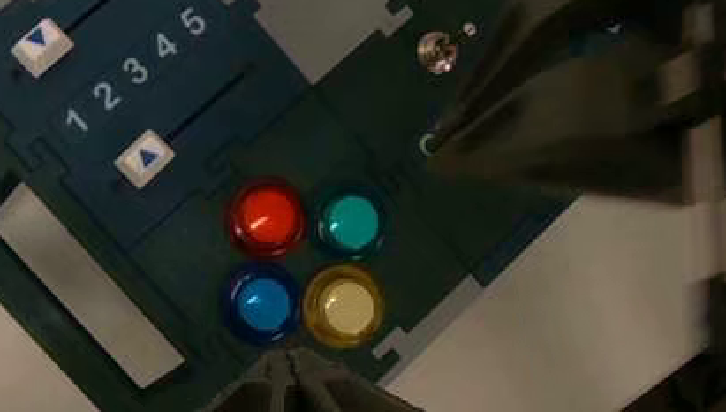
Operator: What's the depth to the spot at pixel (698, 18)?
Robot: 17.2cm
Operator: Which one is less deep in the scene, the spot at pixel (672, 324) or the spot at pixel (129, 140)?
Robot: The spot at pixel (129, 140)
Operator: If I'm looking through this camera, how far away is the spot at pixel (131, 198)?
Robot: 28.9cm
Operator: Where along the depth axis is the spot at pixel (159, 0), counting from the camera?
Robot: 29.8cm
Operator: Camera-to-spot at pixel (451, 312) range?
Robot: 32.6cm
